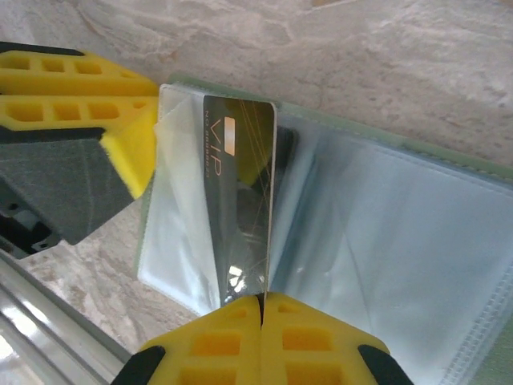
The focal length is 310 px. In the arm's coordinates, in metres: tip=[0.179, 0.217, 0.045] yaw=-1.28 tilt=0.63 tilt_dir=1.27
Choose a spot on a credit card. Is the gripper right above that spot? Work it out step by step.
Credit card: pixel (240, 200)
Spot straight below the gripper: (304, 276)
Offset right in the image ≈ -0.016 m
Offset up in the image ≈ 0.030 m
Image right, in the arm's axes = (cos(yaw), sin(yaw)) = (cos(-1.28), sin(-1.28)) = (0.287, -0.958)
Image up, in the arm's axes = (-sin(yaw), cos(yaw)) = (0.958, 0.287)
Move = offset right * image right + offset up * image up = -0.016 * (0.287, -0.958) + 0.030 * (0.958, 0.287) = (0.024, 0.024) m
Goal = tip + move = (0.179, 0.217) + (0.024, 0.024) = (0.203, 0.241) m
Length of the move = sqrt(0.024^2 + 0.024^2) = 0.034 m
Lined up (within 0.02 m)? 0.034 >= 0.02, so no
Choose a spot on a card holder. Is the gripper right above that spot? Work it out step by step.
Card holder: pixel (385, 208)
Spot straight below the gripper: (304, 276)
Offset right in the image ≈ 0.029 m
Offset up in the image ≈ 0.028 m
Image right, in the arm's axes = (cos(yaw), sin(yaw)) = (cos(-1.28), sin(-1.28)) = (0.287, -0.958)
Image up, in the arm's axes = (-sin(yaw), cos(yaw)) = (0.958, 0.287)
Move = offset right * image right + offset up * image up = 0.029 * (0.287, -0.958) + 0.028 * (0.958, 0.287) = (0.035, -0.020) m
Goal = tip + move = (0.179, 0.217) + (0.035, -0.020) = (0.214, 0.197) m
Length of the move = sqrt(0.035^2 + (-0.020)^2) = 0.040 m
Lined up (within 0.02 m)? 0.040 >= 0.02, so no
